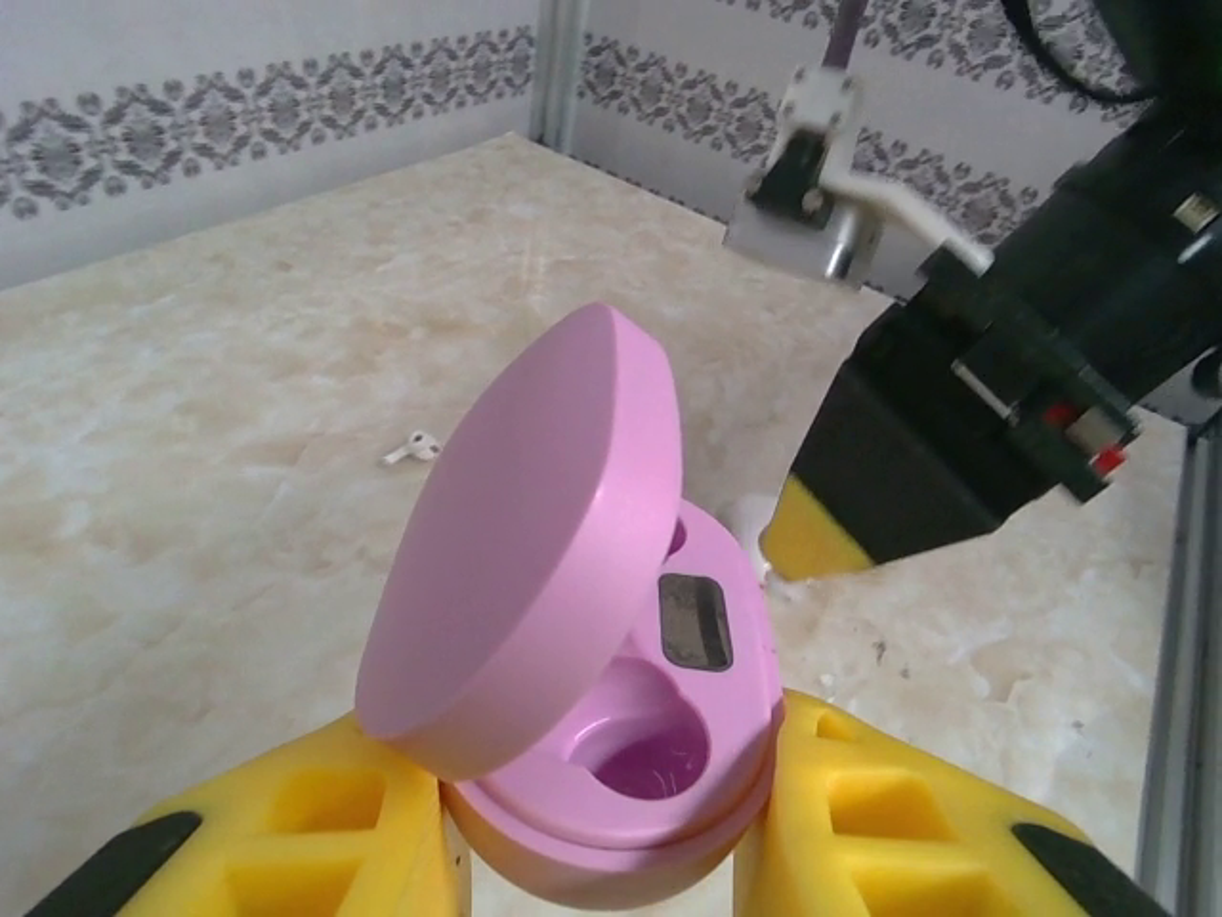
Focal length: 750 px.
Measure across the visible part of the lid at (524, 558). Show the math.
Physical size ~ 4.5 cm
Endpoints: (407, 752), (656, 343)
Apparent size = sqrt((656 - 407)**2 + (752 - 343)**2) = 479 px
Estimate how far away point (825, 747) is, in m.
0.073
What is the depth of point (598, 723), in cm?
8.2
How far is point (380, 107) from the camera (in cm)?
69.0
